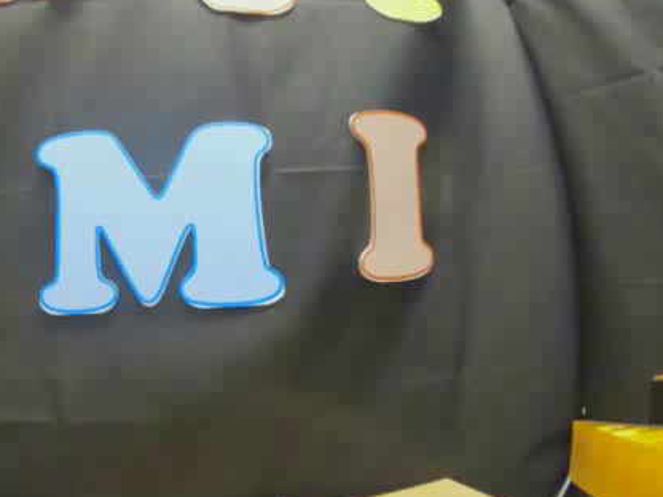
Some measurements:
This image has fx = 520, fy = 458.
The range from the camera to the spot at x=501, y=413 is 88.6 cm.
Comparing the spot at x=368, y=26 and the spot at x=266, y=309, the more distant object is the spot at x=368, y=26.
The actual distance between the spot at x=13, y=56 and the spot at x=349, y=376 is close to 80.1 cm.
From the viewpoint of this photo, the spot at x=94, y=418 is 63.0 cm away.
